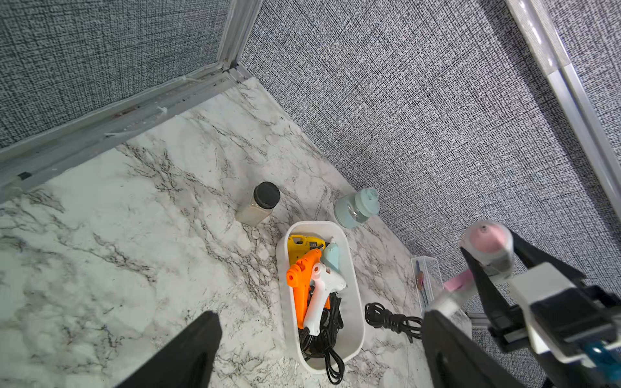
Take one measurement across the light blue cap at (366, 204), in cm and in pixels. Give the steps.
Actual size ≈ 6.5 cm
Edges: (365, 188), (368, 216)
Apparent size = √((368 − 365)² + (216 − 188)²) = 28 px
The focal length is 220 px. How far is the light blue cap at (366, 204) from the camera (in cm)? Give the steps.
Depth = focal length × actual size ÷ apparent size = 220 × 6.5 ÷ 28 = 51.1 cm
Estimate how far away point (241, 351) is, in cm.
35.2
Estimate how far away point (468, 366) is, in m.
0.062
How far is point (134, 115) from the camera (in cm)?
40.5
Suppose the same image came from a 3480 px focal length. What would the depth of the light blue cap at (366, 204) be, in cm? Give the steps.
Depth = focal length × actual size ÷ apparent size = 3480 × 6.5 ÷ 28 = 807.9 cm
